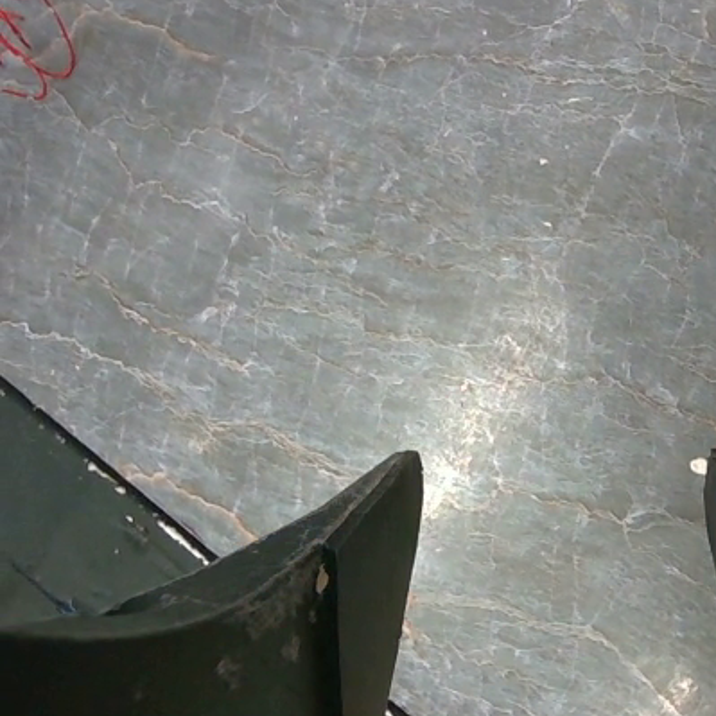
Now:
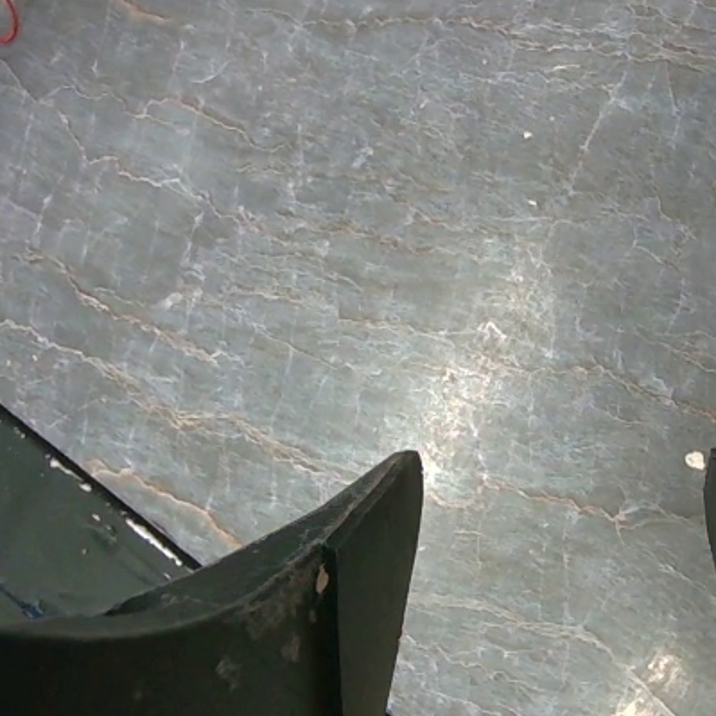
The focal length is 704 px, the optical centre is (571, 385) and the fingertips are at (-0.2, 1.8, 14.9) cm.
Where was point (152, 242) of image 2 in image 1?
[191, 260]
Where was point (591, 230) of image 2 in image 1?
[602, 250]
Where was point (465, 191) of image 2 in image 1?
[484, 213]
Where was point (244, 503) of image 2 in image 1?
[270, 506]
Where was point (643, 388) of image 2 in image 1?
[650, 398]
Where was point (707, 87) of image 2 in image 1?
[711, 117]
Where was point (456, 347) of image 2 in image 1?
[474, 358]
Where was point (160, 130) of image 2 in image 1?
[202, 156]
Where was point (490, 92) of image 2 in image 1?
[509, 122]
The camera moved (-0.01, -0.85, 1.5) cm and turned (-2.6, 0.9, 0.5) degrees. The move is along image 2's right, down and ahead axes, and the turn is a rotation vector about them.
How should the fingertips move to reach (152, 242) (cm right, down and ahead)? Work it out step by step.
Match in image 1: (191, 260)
Lens distortion: small
With the camera's turn undone = (191, 260) rotated by (2.6, -0.9, -0.5) degrees = (172, 229)
Disparity in x = 172 - 152 = 20 px
Pixels from centre = 172 - 571 = -399 px
Depth = (focal length × move right - pixels from centre × move ahead) / disparity = (704 × (-0.01) - (-399) × 1.5) / 20 = (-7.04 - (-598.5)) / 20 = 591.46 / 20 = 29.6 cm
Right of the camera ≈ -17.8 cm
Down from the camera ≈ -6.1 cm
From the fingertips = (right, down, depth) - fingertips = (-17.8, -6.1, 29.6) - (-0.2, 1.8, 14.9) = (-17.6, -7.9, 14.7) cm
Between the fingers? no
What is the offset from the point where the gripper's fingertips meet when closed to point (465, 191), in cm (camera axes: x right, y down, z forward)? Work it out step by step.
Match in image 1: (484, 213)
Lens distortion: small, but the shift is too small to rely on once the turn is undone
Depth ≈ 26.8 cm
Right of the camera = (x - centre x) × depth / focal length = (465 - 571) × 26.8 / 704 = -4.0 cm
Down from the camera = (y - centre y) × depth / focal length = (191 - 385) × 26.8 / 704 = -7.4 cm
From the fingertips = (right, down, depth) - fingertips = (-4.0, -7.4, 26.8) - (-0.2, 1.8, 14.9) = (-3.8, -9.2, 11.9) cm
Between the fingers? no
